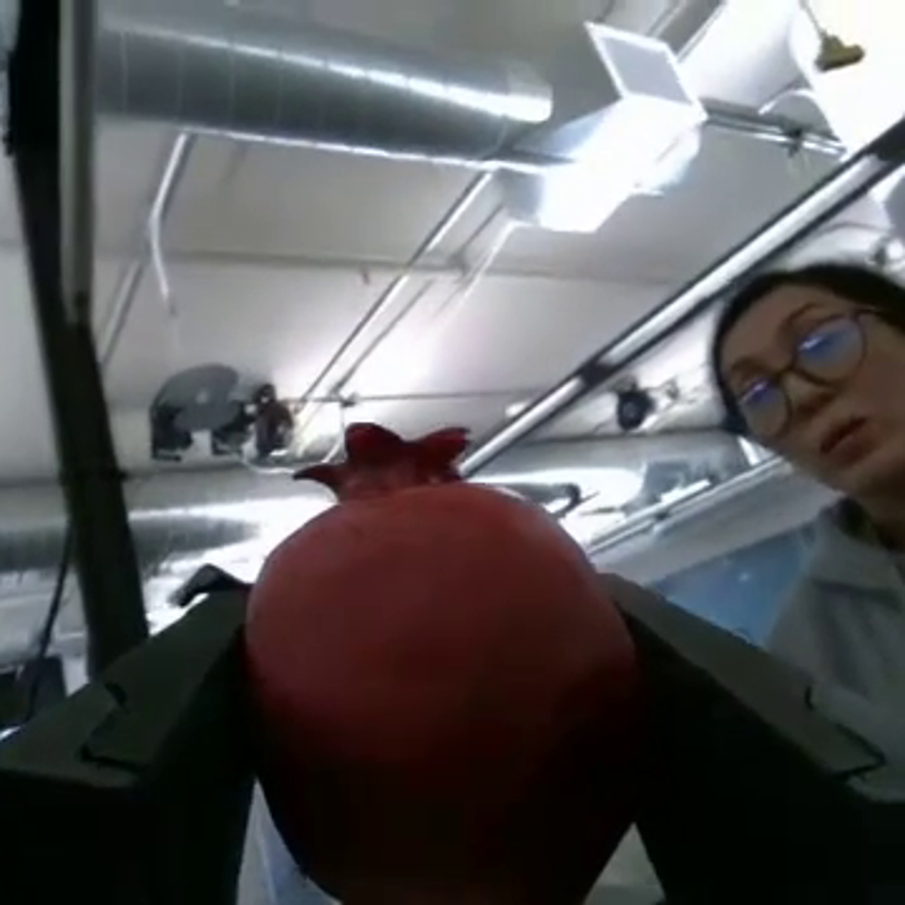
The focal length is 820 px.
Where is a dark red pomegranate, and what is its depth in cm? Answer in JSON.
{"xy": [441, 652], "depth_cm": 8.0}
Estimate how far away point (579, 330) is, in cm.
433.6
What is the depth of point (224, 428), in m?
4.014
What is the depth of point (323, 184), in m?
2.907
